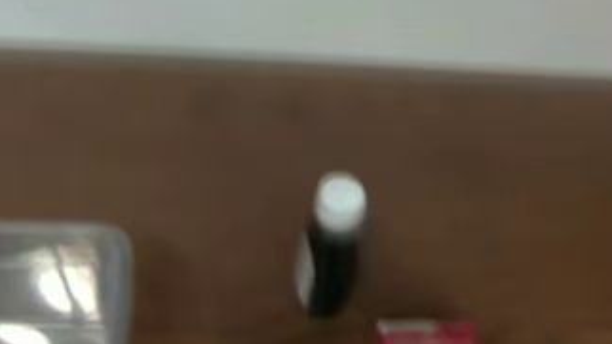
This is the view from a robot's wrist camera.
**Question:** Can you tell whether the dark bottle is broader than 20 millimeters?
**Answer:** Yes

**Question:** Tell me the distance from the camera to the container at pixel <25, 282>. Report lengths in millimeters. Reply in plain English.
**Answer:** Looks like 384 millimeters.

